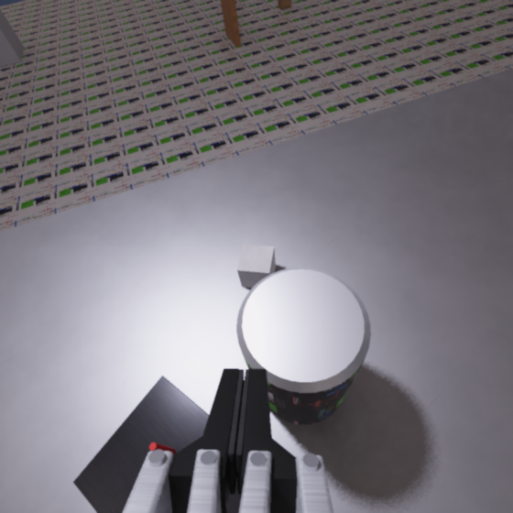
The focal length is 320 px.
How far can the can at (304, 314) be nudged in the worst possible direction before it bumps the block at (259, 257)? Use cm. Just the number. 4.8
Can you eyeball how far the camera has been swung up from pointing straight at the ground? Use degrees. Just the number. 36
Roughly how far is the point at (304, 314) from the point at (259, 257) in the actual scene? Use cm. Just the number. 13.0
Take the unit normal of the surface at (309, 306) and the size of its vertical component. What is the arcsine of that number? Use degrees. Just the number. 90
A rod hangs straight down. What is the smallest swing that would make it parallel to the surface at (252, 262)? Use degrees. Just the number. 90
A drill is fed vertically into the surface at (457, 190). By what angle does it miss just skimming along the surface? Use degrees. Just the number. 90
